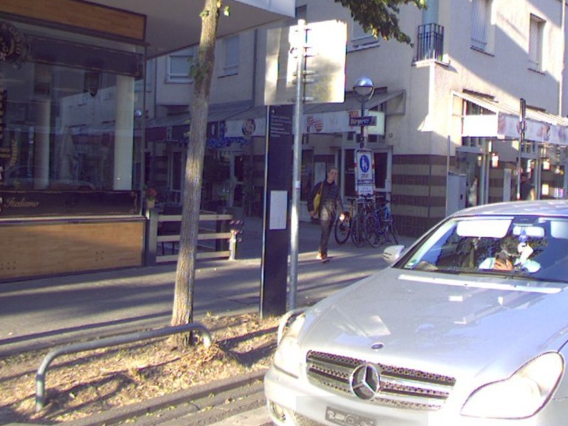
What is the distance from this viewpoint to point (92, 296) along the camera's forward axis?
8207 mm

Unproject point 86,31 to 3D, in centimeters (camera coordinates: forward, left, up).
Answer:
(951, 270, 239)

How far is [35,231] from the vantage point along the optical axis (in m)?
9.13

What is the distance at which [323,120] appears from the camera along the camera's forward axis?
18.8 m

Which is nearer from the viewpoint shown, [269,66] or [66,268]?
[269,66]

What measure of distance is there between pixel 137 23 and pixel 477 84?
37.3 ft

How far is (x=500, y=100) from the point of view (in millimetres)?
18969

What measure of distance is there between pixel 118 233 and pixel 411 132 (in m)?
9.81

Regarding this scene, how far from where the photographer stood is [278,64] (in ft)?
23.4

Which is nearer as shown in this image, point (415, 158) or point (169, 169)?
point (415, 158)

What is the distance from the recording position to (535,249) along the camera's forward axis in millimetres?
5605

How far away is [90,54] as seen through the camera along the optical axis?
9.62 metres

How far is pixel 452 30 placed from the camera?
17754mm

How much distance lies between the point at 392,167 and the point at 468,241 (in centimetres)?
1319

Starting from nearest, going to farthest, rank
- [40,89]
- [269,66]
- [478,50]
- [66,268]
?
[269,66] → [66,268] → [40,89] → [478,50]

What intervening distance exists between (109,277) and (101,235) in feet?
2.46

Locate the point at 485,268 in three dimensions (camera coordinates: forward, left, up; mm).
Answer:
(5008, -1395, -366)

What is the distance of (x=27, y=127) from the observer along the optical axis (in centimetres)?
1512

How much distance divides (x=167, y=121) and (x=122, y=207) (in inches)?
692

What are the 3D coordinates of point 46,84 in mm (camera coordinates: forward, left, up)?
(11691, 3981, 2064)

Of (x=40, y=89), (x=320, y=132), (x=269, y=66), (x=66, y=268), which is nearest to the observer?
(x=269, y=66)

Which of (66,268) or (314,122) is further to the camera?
(314,122)

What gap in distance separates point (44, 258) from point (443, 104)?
11.4m
